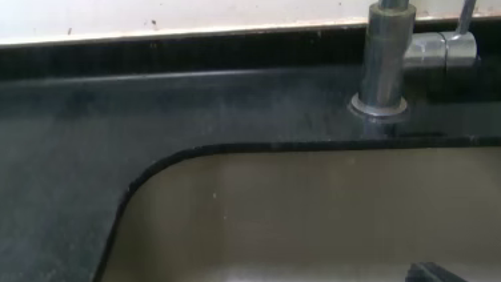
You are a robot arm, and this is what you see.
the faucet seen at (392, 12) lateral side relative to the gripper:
Right
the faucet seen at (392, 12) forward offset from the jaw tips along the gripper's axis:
0.284 m
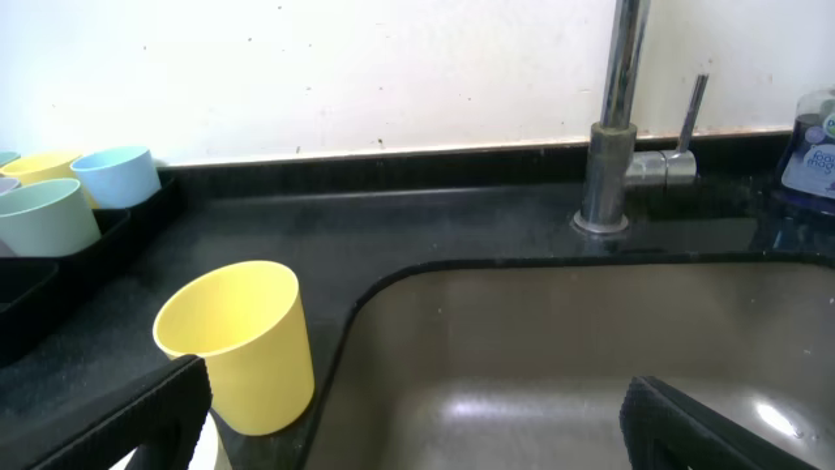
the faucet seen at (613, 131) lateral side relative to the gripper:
Right
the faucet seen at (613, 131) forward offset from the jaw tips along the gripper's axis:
0.284 m
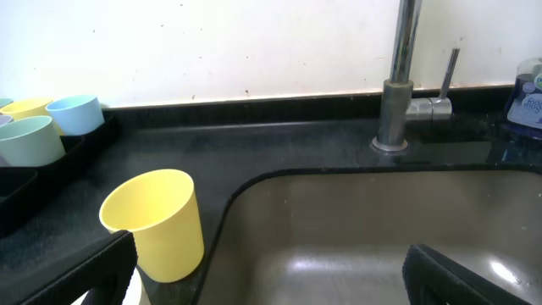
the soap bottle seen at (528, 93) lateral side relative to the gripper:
Right
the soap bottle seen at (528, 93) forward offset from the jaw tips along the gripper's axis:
0.301 m
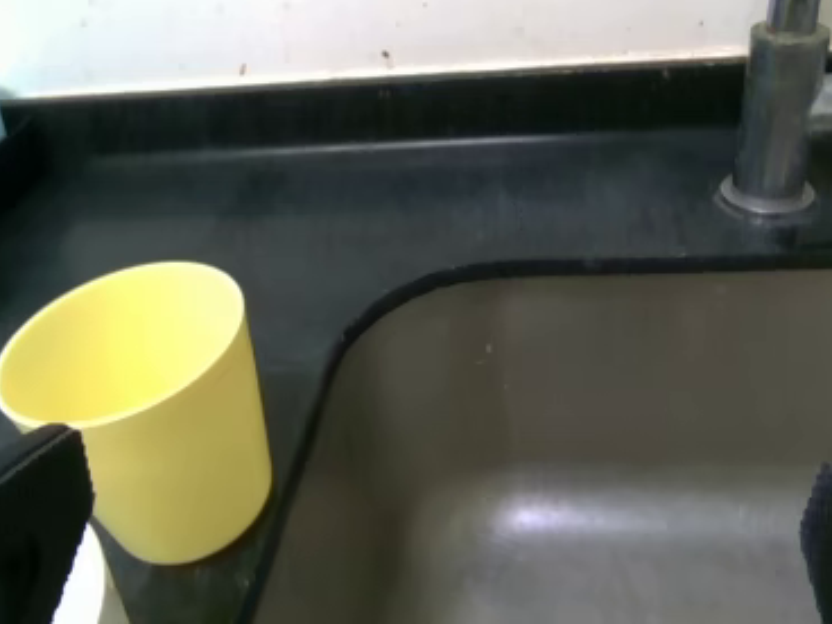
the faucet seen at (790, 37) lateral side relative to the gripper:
Right
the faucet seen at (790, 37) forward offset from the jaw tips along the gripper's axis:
0.285 m
